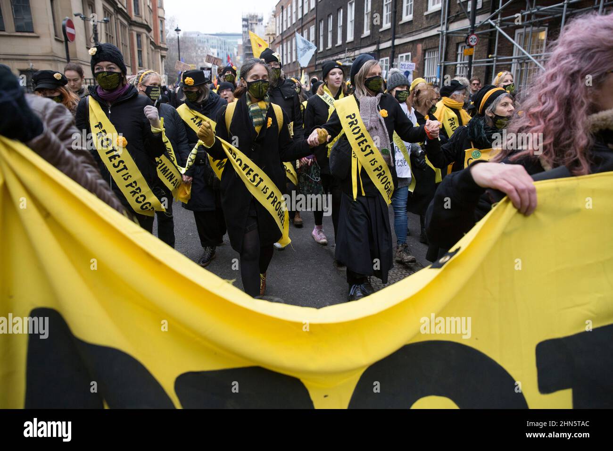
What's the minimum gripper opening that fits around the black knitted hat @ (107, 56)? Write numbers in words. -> twenty-four centimetres
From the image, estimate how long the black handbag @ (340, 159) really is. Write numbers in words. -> thirty-two centimetres
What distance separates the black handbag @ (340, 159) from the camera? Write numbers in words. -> four hundred forty-two centimetres
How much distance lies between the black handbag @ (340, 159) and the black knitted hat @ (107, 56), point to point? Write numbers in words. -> one hundred eighty-two centimetres
